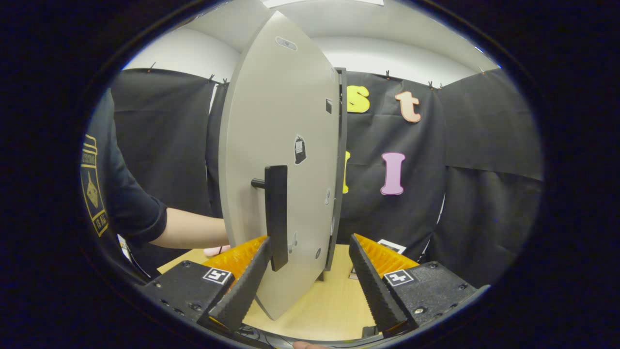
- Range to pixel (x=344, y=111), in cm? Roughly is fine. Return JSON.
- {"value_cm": 41}
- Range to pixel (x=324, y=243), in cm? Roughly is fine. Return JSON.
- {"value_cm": 43}
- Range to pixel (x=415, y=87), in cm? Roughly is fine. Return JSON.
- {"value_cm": 75}
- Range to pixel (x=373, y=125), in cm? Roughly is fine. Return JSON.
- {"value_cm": 87}
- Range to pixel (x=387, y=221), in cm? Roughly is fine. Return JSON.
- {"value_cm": 91}
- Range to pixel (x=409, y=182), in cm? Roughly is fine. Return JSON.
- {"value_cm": 85}
